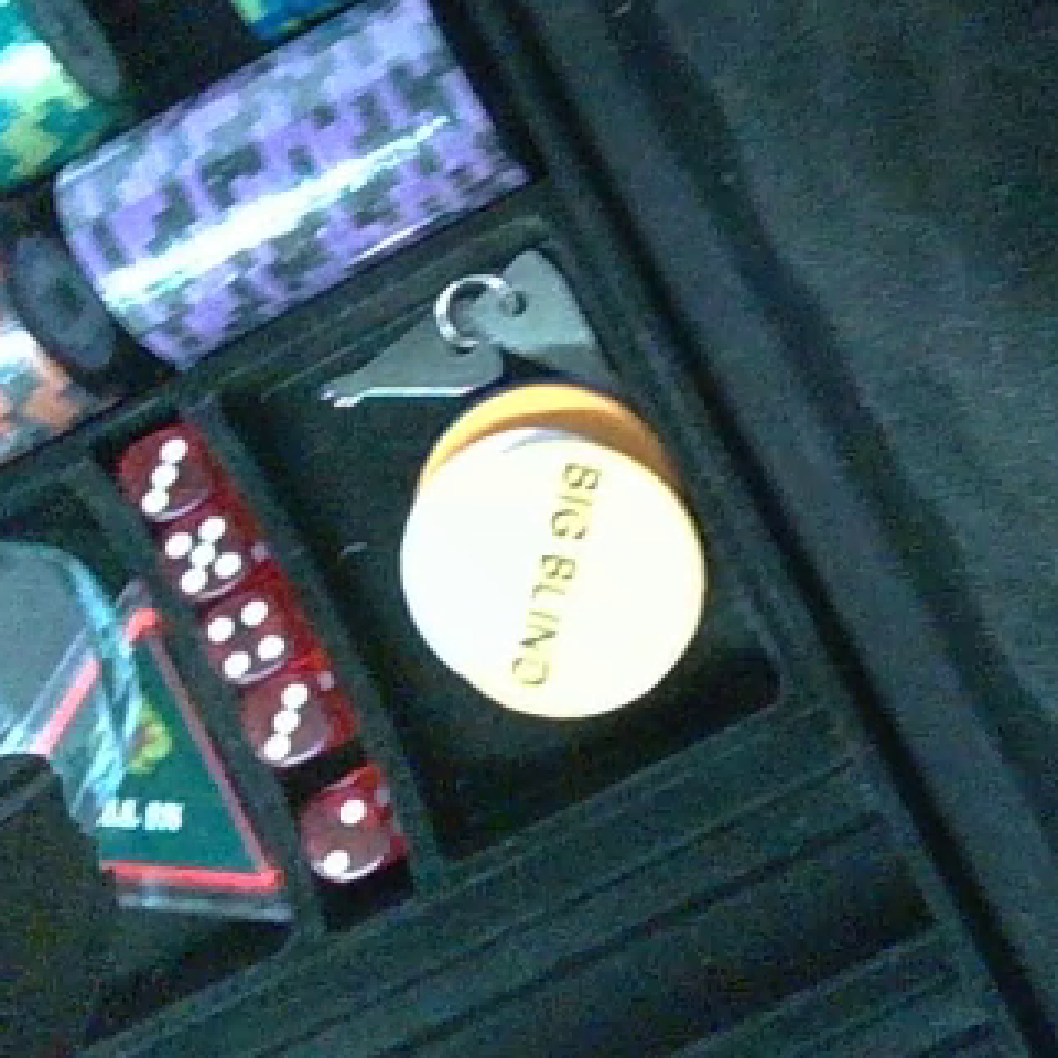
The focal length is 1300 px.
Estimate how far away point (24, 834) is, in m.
0.084
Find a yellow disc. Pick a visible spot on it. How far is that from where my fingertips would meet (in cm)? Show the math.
Where the fingertips would meet: pixel (700, 827), depth ≈ 9.5 cm
Yellow disc: pixel (547, 560), depth ≈ 22.2 cm
Ahead = object depth − fingertip depth = 22.2 − 9.5 = 12.7 cm
Right of the fingertips ≈ -2.5 cm
Down from the fingertips ≈ -0.1 cm
Distance = √(ahead² + right² + down²) = √(12.7² + (-2.5)² + (-0.1)²) = 12.9 cm
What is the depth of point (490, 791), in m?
0.240
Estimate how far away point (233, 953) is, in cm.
23.4
